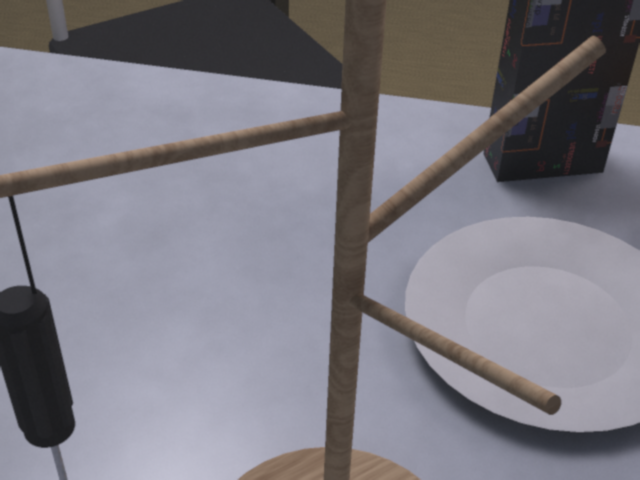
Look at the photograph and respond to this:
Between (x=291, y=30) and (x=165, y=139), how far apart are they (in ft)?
3.433

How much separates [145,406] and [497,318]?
0.252 metres

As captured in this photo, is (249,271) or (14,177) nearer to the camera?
(14,177)

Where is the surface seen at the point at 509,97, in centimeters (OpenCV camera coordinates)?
(14.8, -11.2, 76.2)

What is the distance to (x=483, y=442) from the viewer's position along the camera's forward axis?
61.7cm

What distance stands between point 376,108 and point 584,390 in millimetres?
374

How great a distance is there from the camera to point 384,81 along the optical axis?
2.556 metres

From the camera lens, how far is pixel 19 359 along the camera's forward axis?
0.310m

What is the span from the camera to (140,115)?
0.872 meters

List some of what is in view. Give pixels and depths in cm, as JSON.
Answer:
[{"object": "plate", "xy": [537, 317], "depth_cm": 69.4}]

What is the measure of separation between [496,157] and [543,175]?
4.4 cm

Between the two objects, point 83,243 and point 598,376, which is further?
point 83,243

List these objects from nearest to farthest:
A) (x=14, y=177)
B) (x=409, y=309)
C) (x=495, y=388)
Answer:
1. (x=14, y=177)
2. (x=495, y=388)
3. (x=409, y=309)

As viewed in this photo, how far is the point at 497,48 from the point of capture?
8.833ft

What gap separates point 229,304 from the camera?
0.701m

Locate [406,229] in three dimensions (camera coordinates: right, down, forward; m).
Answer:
(0.068, -0.008, 0.766)

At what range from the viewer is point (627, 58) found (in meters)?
0.748

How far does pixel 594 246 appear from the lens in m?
0.738
